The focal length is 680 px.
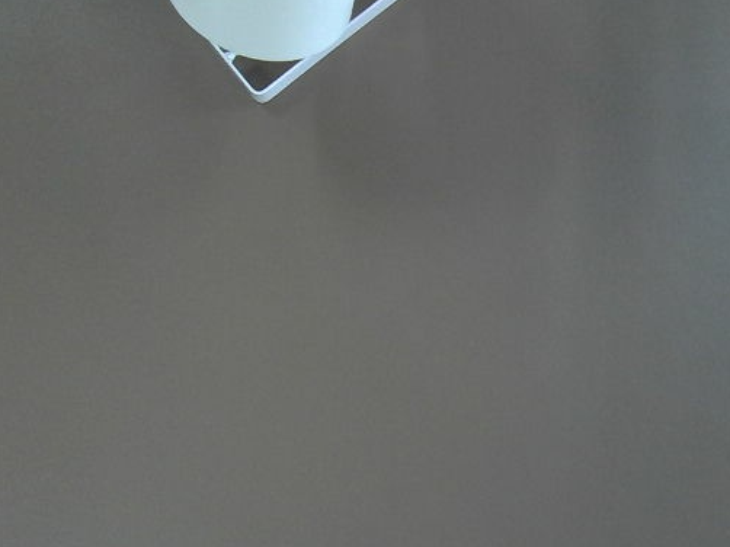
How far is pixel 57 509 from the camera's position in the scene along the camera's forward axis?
0.353 m

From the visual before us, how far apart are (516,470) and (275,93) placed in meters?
0.240

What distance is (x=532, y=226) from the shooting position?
1.201 ft

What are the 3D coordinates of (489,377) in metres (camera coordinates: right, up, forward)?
(0.067, -0.056, 0.360)

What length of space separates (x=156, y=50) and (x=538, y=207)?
0.222 m

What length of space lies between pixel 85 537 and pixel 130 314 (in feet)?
0.387

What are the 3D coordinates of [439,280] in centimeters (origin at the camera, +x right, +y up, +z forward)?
(4.0, -0.4, 36.3)

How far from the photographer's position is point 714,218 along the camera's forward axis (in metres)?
0.367

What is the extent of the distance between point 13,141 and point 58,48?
55 mm

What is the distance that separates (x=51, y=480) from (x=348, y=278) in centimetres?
18.7

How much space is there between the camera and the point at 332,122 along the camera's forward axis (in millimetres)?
368

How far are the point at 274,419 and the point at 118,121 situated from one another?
179 mm

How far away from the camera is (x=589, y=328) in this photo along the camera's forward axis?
14.28 inches

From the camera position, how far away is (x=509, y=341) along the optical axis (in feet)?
1.187

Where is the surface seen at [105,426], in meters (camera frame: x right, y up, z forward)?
(-0.136, -0.080, 0.356)

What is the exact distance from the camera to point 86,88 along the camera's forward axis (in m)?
0.368

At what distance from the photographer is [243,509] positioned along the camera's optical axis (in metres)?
0.354

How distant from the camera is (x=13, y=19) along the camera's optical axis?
1.214ft
